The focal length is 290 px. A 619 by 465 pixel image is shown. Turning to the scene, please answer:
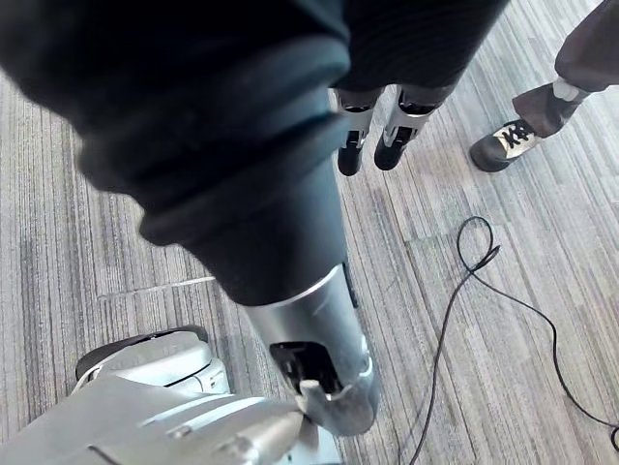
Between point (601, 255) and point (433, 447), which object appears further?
point (601, 255)

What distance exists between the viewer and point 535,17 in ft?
3.089

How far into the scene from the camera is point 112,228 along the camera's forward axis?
53.0 cm

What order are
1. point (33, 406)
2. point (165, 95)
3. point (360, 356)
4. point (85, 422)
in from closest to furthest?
point (165, 95) < point (360, 356) < point (85, 422) < point (33, 406)

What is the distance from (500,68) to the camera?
847mm

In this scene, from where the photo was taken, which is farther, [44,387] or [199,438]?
[44,387]

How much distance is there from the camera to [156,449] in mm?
144

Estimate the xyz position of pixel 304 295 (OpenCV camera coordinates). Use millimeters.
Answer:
(1, 18, 101)

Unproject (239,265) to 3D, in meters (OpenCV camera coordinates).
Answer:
(-0.020, 0.007, 0.096)

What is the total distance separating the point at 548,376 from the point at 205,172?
2.781 feet

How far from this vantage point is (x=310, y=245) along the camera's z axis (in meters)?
0.094

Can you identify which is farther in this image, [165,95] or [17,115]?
[17,115]

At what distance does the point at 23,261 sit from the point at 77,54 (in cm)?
59.8

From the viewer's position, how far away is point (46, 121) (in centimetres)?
55.6

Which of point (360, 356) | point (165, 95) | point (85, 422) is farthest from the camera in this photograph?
point (85, 422)

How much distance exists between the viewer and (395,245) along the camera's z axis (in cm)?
64.4

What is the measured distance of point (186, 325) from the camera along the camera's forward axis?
1.694ft

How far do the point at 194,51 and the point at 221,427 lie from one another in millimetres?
151

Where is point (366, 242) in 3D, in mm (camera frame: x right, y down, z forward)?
(140, -3, 634)

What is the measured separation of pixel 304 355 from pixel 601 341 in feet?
3.043

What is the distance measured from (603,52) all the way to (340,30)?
81.8cm

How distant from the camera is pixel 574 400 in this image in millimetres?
629

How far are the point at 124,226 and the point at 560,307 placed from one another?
960mm
